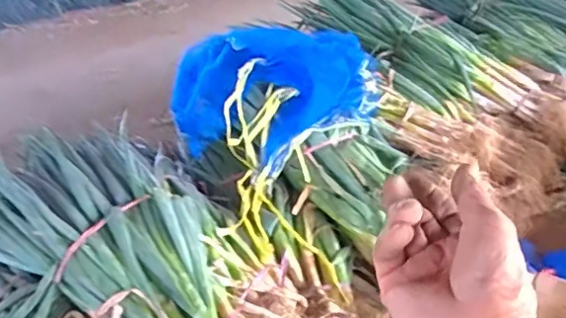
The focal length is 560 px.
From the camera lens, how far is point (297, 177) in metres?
1.490

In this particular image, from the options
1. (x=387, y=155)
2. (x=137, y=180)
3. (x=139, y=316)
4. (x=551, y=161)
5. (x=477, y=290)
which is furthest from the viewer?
(x=551, y=161)

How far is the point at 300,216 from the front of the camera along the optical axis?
4.813ft

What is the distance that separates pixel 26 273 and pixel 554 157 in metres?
1.684

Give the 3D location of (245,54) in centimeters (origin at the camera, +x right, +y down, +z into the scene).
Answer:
(-11.4, -31.2, 167.9)

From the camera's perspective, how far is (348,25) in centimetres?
234.5

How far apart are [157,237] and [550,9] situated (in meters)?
2.240

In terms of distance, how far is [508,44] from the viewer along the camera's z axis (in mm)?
2549

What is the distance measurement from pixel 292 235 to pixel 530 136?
3.463ft

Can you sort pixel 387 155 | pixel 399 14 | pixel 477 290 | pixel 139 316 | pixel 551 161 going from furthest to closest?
pixel 399 14, pixel 551 161, pixel 387 155, pixel 139 316, pixel 477 290

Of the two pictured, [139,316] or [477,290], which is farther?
[139,316]

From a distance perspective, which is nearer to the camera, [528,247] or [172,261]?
[172,261]

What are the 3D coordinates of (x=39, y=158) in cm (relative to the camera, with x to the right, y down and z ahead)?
(-61.3, -0.1, 141.1)

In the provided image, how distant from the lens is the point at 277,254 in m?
1.401

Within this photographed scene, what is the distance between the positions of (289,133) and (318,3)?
1.185 m

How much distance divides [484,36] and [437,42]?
645 mm

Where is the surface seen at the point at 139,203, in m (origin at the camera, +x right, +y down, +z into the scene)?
(-0.323, 0.101, 1.258)

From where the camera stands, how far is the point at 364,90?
173.7 cm

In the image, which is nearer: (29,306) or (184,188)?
(29,306)

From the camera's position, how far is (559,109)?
1941 mm

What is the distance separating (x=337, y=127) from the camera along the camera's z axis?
1.517 metres

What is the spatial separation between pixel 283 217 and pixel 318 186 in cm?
12.5

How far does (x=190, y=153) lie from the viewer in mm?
1755
